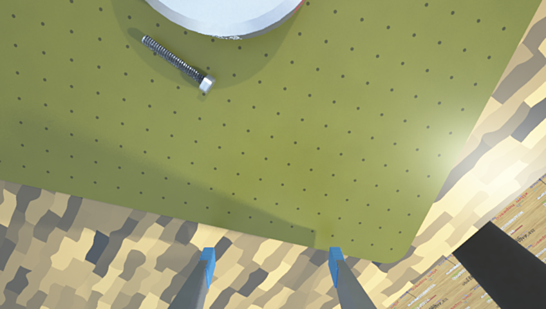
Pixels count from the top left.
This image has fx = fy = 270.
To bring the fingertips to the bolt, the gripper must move 45 millimetres left, 114 millimetres up and 2 millimetres forward.
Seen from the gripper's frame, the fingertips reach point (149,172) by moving 74 millimetres left, 53 millimetres up and 11 millimetres forward.
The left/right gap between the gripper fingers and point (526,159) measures 152 millimetres right.
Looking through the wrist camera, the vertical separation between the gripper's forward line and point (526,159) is 61 millimetres up.
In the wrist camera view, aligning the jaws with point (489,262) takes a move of 332 millimetres right and 172 millimetres down.
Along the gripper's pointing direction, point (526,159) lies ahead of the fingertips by 10 millimetres.
